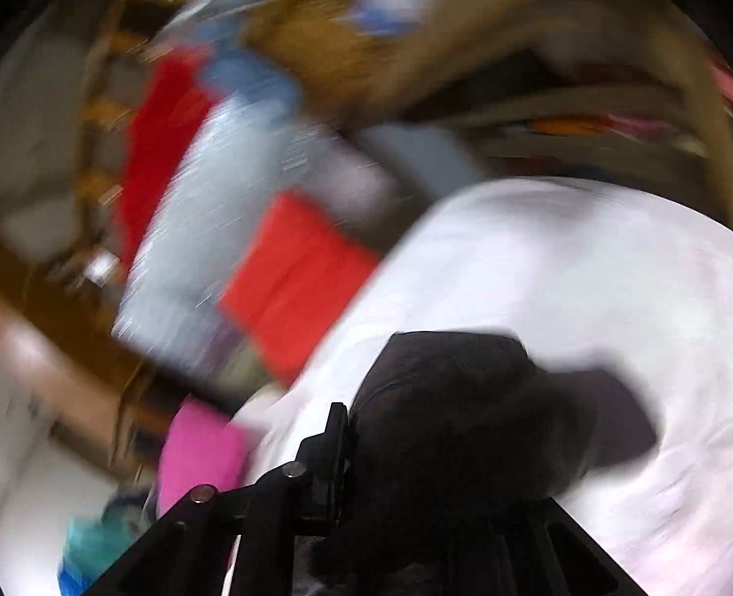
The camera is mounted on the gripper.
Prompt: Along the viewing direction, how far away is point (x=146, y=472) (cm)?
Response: 88.1

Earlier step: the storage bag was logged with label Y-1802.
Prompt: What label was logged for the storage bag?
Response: The storage bag was logged with label Y-1802.

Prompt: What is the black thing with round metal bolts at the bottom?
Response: The gripper

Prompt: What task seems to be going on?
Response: The gripper seems to be handling a dark cloth item over a white surface.

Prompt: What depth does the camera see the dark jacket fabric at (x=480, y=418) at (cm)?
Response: 9.3

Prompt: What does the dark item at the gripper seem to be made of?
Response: Fabric

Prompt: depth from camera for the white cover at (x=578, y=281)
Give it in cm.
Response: 23.4

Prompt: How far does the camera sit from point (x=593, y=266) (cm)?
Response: 22.7

